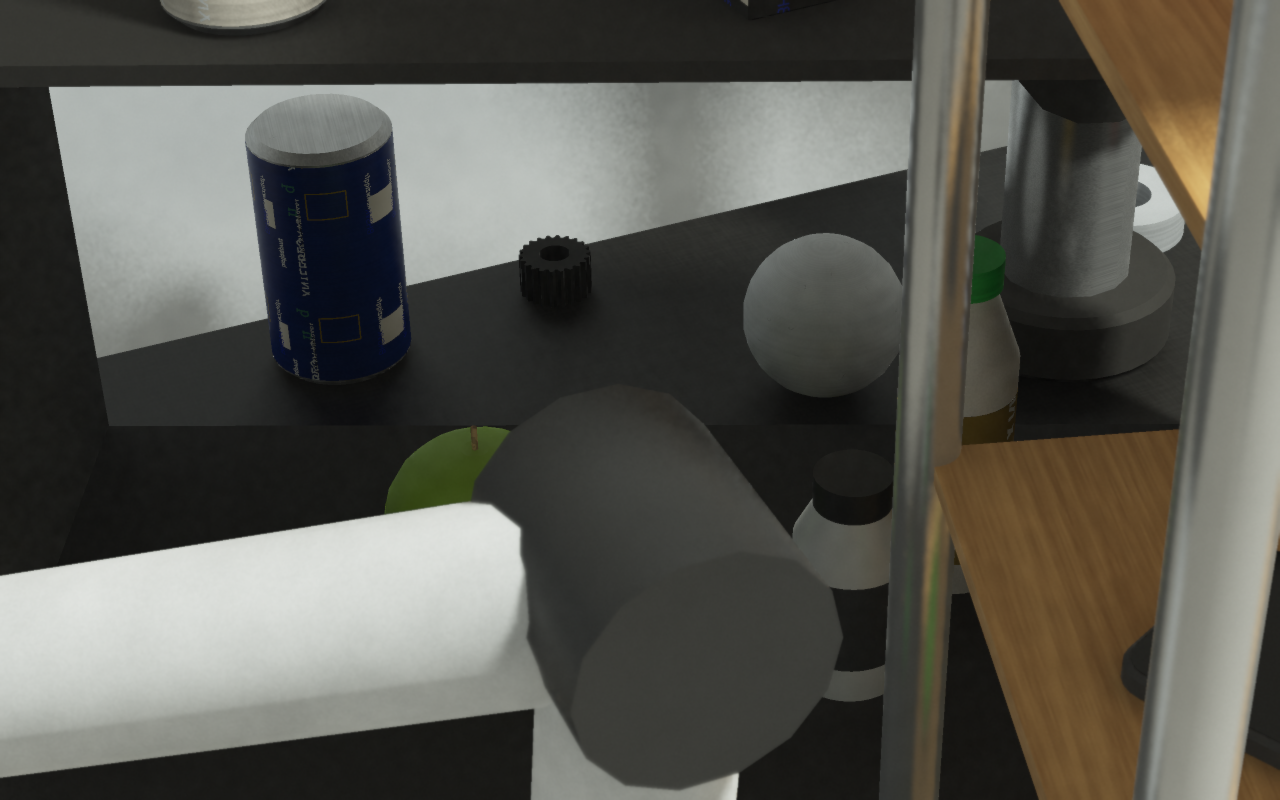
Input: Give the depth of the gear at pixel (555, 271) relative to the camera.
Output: Around 116.5 centimetres
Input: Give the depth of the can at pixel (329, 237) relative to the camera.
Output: Around 107.3 centimetres
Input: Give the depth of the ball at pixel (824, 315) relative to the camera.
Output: Around 105.5 centimetres
